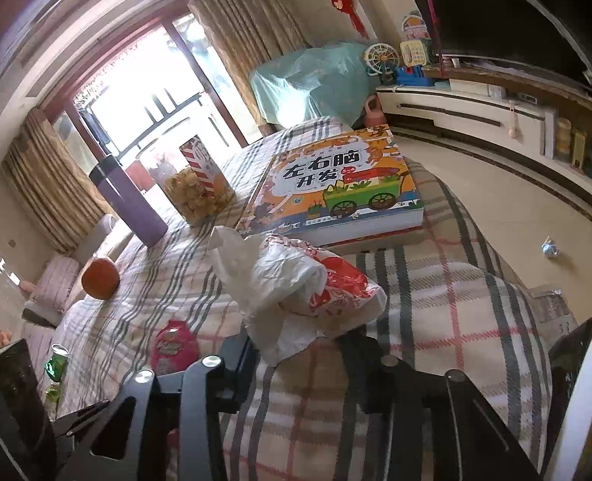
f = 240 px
orange (x, y):
(100, 279)
